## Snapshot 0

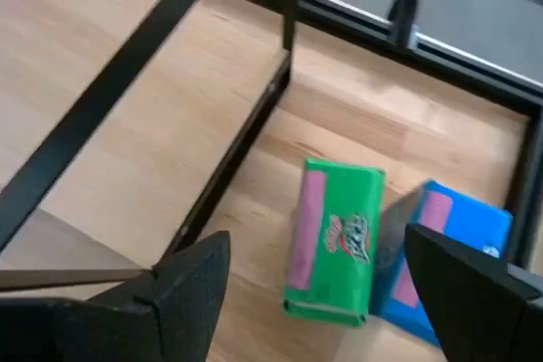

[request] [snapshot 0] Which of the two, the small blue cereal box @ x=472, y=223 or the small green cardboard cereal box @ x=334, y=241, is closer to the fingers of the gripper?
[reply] The small green cardboard cereal box
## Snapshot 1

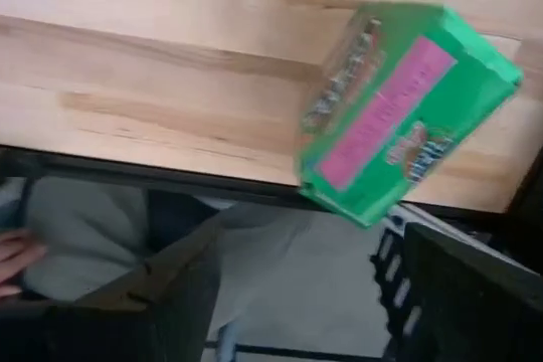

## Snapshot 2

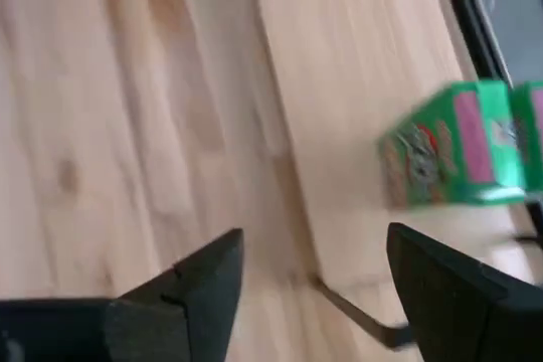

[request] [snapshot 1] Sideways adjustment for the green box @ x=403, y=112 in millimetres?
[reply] 29 mm to the right
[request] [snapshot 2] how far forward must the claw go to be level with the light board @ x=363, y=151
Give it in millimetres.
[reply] About 211 mm
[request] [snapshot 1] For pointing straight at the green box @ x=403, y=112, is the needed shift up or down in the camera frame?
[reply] Up
